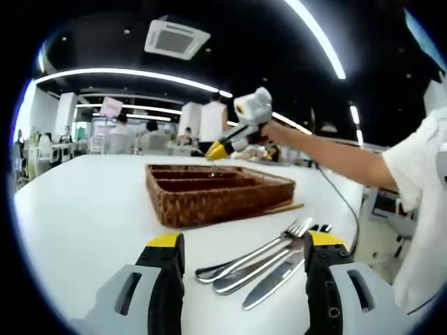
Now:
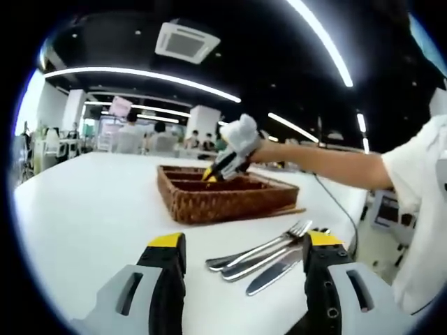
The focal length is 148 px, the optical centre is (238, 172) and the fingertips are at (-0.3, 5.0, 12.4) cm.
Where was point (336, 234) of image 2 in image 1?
[336, 233]
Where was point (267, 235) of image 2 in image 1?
[264, 236]
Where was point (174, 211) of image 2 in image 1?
[160, 213]
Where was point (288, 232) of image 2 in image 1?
[286, 232]
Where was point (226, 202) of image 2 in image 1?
[218, 201]
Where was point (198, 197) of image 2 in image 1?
[185, 197]
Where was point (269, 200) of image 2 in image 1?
[264, 197]
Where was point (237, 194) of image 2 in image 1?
[228, 192]
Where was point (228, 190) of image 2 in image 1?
[218, 188]
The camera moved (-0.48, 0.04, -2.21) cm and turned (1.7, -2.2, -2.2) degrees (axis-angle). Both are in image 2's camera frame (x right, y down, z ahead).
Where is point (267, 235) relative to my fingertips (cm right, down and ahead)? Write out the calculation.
Match in image 1: (264, 236)
Lens distortion: small
Without the rotation = (264, 236) rotated by (-1.7, 2.2, 2.2) degrees = (268, 243)
Shift in y = 243 - 235 = 8 px, too small to triangulate
Depth by eye ≈ 21.8 cm
Right of the camera ≈ 4.7 cm
Down from the camera ≈ 10.1 cm
Offset = (right, down, depth) - fingertips = (4.7, 10.1, 21.8) - (-0.3, 5.0, 12.4) = (5.0, 5.1, 9.4) cm
Between the fingers? no
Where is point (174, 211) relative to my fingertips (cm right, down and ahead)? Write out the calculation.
Match in image 1: (160, 213)
Lens distortion: too large to triangulate
Depth by eye ≈ 20.7 cm
Right of the camera ≈ -9.9 cm
Down from the camera ≈ 6.0 cm
Offset = (right, down, depth) - fingertips = (-9.9, 6.0, 20.7) - (-0.3, 5.0, 12.4) = (-9.6, 1.0, 8.3) cm
Between the fingers? no
